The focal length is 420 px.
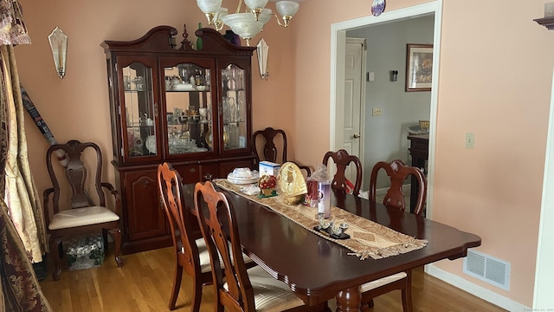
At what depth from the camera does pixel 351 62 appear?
15.9ft

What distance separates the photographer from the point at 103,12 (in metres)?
3.79

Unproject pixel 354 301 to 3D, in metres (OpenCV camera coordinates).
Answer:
(0.34, 0.64, 1.85)

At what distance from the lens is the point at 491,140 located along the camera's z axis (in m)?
2.81

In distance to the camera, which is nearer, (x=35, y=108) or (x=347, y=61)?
(x=35, y=108)

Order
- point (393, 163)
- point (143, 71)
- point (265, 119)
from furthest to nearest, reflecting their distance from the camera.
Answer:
point (265, 119), point (143, 71), point (393, 163)

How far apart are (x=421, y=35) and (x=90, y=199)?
14.4 feet

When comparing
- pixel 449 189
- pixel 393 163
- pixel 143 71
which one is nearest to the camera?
pixel 393 163

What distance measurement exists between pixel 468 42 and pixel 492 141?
699 millimetres

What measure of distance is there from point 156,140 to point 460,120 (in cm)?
254

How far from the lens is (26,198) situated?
3.00 meters

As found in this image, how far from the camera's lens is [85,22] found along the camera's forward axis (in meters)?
3.73

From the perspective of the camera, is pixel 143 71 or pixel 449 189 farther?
pixel 143 71

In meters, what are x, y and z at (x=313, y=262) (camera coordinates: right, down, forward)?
(0.15, 0.45, 1.77)

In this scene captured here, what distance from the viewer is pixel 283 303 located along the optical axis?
6.62 feet

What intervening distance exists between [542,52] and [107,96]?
3431 mm

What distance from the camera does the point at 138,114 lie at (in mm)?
3781

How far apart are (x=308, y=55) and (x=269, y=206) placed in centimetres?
247

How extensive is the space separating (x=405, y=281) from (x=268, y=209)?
2.86 feet

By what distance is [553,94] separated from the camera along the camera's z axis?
164cm

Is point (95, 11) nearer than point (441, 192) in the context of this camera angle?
No

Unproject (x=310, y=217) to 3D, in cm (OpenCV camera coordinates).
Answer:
(18, 34, 233)

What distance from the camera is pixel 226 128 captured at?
4.25 meters
